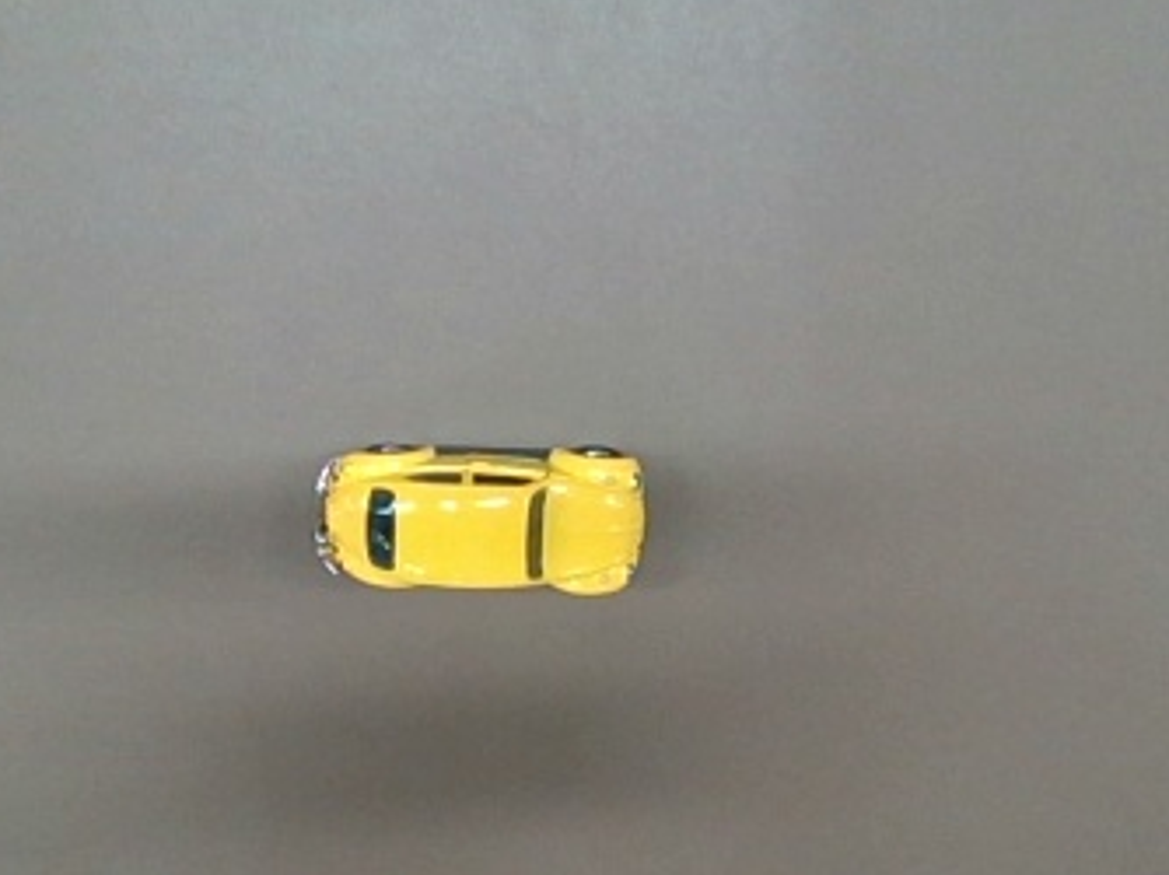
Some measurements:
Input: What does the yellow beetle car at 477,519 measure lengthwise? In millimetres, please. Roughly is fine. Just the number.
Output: 106
